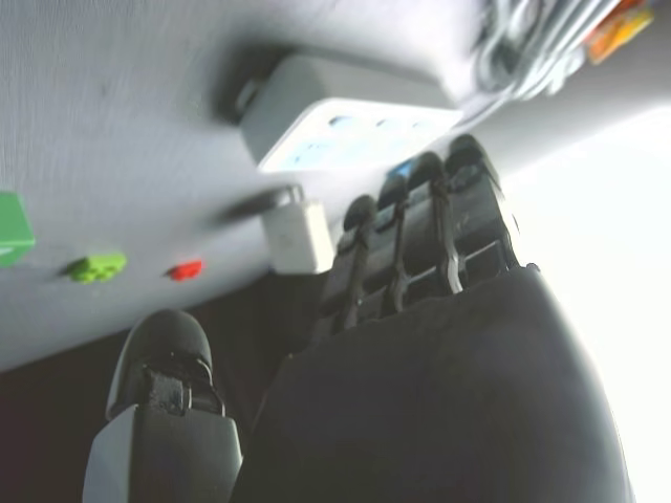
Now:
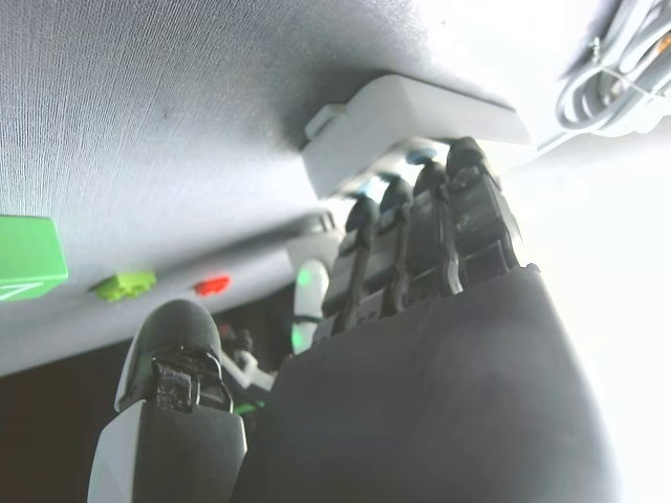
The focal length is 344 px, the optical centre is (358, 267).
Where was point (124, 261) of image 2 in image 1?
[91, 241]
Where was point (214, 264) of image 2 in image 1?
[182, 247]
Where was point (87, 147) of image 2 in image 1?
[39, 121]
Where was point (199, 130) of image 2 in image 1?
[137, 105]
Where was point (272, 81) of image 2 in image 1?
[193, 58]
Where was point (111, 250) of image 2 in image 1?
[77, 229]
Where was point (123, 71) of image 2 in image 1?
[61, 54]
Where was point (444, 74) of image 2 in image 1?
[354, 48]
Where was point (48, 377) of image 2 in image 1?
[35, 375]
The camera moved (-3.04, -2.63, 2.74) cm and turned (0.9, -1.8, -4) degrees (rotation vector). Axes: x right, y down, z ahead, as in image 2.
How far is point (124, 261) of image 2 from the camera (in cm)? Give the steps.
Same point in image 1: (91, 241)
Lens distortion: small
Without the rotation = (91, 241) rotated by (-0.9, 1.8, 4) degrees = (110, 229)
Disparity in y = 229 - 261 = -32 px
Pixels from centre = 229 - 267 = -38 px
Depth = (focal length · move down - pixels from centre · move ahead) / disparity = (344 · (-2.63) - (-38) · 2.74) / (-32) = (-904.72 - (-104.12)) / (-32) = -800.6 / (-32) = 25.0 cm
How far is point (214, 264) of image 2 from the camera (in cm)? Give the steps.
Same point in image 1: (182, 247)
Lens distortion: small
Without the rotation = (182, 247) rotated by (-0.9, 1.8, 4) degrees = (197, 241)
Disparity in y = 241 - 264 = -23 px
Pixels from centre = 241 - 267 = -26 px
Depth = (focal length · move down - pixels from centre · move ahead) / disparity = (344 · (-2.63) - (-26) · 2.74) / (-23) = (-904.72 - (-71.24)) / (-23) = -833.48 / (-23) = 36.2 cm
